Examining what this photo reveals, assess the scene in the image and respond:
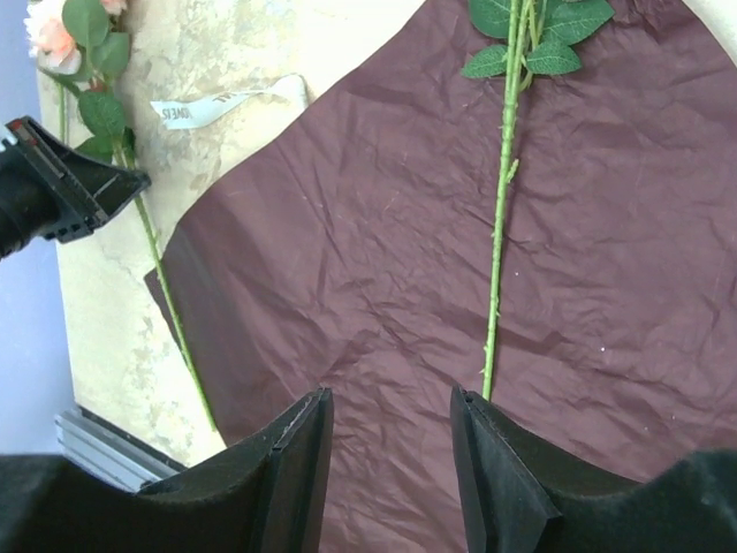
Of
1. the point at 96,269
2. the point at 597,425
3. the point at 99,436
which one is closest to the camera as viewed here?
the point at 597,425

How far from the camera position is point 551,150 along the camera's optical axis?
0.29m

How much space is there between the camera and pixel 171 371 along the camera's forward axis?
1.863ft

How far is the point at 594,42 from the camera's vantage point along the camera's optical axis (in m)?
0.27

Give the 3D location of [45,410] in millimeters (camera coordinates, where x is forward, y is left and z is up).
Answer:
(710, 446, -186)

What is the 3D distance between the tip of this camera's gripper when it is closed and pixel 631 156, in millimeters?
214

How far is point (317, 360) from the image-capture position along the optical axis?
422mm

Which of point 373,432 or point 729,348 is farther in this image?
point 373,432

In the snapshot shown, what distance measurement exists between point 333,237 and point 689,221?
23.9 cm

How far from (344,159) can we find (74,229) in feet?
0.82

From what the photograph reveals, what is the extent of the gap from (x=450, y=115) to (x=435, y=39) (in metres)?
0.05

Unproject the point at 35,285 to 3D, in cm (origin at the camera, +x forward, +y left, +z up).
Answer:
(65.5, 42.2, -1.1)

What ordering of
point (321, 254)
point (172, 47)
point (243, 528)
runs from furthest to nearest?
1. point (172, 47)
2. point (321, 254)
3. point (243, 528)

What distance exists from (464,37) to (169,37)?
291 mm

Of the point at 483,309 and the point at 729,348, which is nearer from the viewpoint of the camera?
the point at 729,348

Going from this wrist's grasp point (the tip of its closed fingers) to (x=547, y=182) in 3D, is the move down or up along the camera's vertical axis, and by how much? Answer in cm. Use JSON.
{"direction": "up", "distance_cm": 9.5}

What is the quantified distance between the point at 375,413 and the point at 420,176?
195 millimetres

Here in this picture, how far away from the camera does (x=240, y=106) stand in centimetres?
43.1

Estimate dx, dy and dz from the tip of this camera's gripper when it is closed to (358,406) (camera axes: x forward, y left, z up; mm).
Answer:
(273, 14, -71)

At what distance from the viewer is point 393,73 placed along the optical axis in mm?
341

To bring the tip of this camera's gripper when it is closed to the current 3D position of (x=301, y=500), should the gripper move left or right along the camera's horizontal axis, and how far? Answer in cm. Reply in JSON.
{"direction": "left", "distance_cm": 2.1}

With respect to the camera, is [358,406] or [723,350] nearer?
[723,350]

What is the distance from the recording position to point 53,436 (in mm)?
730

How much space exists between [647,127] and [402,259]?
0.18 m

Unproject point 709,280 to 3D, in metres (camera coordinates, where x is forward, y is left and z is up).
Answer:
(0.256, -0.184, -0.002)

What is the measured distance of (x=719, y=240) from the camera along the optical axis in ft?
0.82

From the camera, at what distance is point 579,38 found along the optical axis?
26.9 cm
